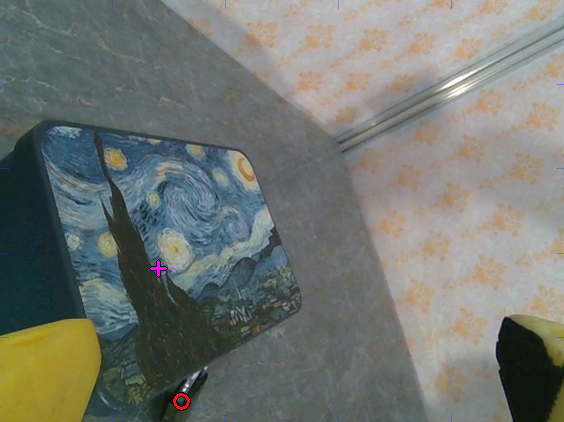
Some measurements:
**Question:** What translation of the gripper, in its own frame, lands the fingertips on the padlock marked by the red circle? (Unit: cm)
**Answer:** 6.5 centimeters to the left, 14.2 centimeters down and 8.8 centimeters forward

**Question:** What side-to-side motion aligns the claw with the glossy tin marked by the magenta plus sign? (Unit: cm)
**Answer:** 6.7 centimeters to the left

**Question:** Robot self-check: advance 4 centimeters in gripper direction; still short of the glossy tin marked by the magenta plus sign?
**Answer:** Yes

